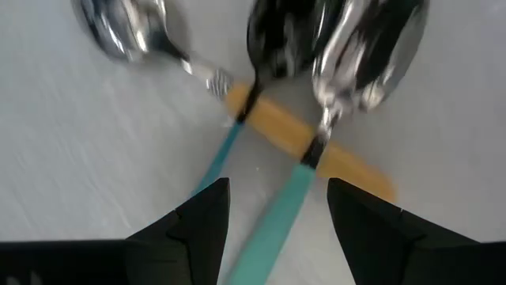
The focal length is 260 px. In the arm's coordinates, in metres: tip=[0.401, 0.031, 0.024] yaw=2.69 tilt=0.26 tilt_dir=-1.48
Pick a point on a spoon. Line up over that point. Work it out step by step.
Spoon: at (360, 66)
Where the gripper would land: (282, 170)
Error right in the picture ~ 0.034 m
Error up in the picture ~ 0.052 m
Picture right, in the arm's axes = (cos(yaw), sin(yaw)) = (cos(2.69), sin(2.69)) = (-0.900, 0.436)
Picture up, in the arm's axes = (-sin(yaw), cos(yaw)) = (-0.436, -0.900)
Move = error right * picture right + error up * picture up = 0.034 * (-0.900, 0.436) + 0.052 * (-0.436, -0.900) = (-0.053, -0.032) m
New position = tip + move = (0.401, 0.031) + (-0.053, -0.032) = (0.348, -0.001) m
Length of the move = sqrt((-0.053)**2 + (-0.032)**2) = 0.062 m
Lined up before moving (within 0.02 m)? 0.062 >= 0.02, so no
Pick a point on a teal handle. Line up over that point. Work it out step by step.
Teal handle: at (251, 270)
Where the gripper would land: (282, 170)
Error right in the picture ~ -0.016 m
Error up in the picture ~ -0.058 m
Picture right, in the arm's axes = (cos(yaw), sin(yaw)) = (cos(2.69), sin(2.69)) = (-0.900, 0.436)
Picture up, in the arm's axes = (-sin(yaw), cos(yaw)) = (-0.436, -0.900)
Move = error right * picture right + error up * picture up = -0.016 * (-0.900, 0.436) + (-0.058) * (-0.436, -0.900) = (0.040, 0.045) m
New position = tip + move = (0.401, 0.031) + (0.040, 0.045) = (0.441, 0.076) m
Length of the move = sqrt(0.040**2 + 0.045**2) = 0.060 m
Lined up before moving (within 0.02 m)? 0.060 >= 0.02, so no
